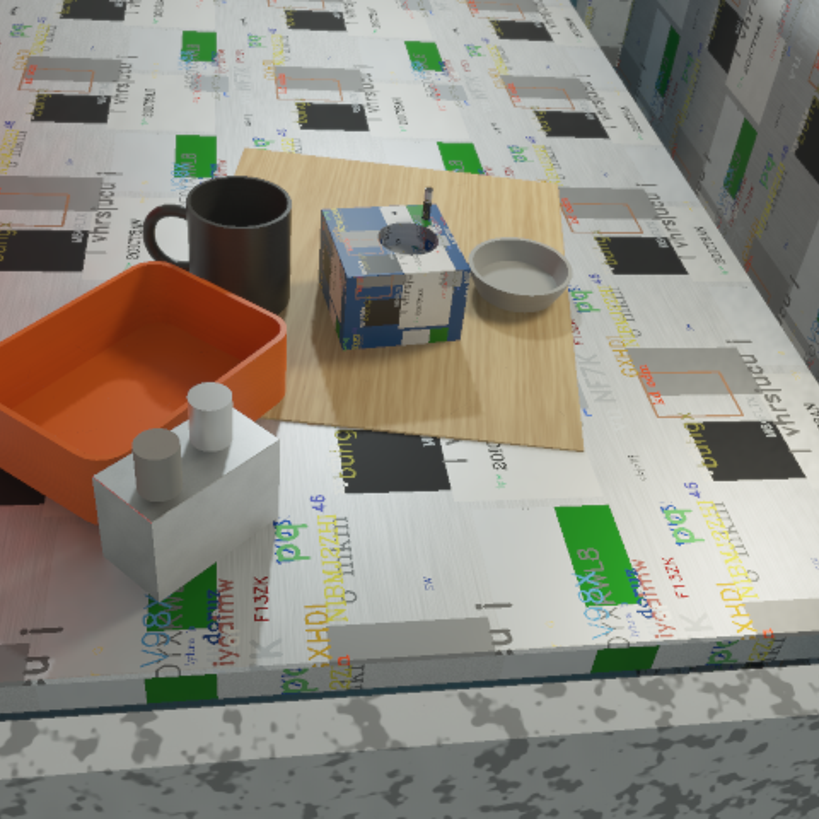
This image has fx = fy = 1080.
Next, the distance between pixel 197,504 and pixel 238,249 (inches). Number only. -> 10
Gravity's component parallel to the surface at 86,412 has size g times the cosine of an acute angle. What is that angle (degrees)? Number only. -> 90
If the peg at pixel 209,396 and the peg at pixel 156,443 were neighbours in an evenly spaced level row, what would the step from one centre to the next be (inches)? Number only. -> 2
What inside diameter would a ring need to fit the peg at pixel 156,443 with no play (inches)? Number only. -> 1
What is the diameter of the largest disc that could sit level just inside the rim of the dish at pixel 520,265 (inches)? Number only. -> 3
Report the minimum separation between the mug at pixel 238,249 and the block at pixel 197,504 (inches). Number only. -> 7
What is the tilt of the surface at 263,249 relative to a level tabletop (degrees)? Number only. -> 90
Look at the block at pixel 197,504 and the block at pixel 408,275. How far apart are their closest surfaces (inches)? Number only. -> 6
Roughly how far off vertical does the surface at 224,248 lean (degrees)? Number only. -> 0
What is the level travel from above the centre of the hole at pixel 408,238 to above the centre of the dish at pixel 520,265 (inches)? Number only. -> 4
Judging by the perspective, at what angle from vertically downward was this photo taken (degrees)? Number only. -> 50
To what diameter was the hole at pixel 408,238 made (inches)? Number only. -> 2
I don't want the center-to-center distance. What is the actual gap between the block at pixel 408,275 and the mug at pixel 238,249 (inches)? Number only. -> 1
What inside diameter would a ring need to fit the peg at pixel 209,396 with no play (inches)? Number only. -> 1
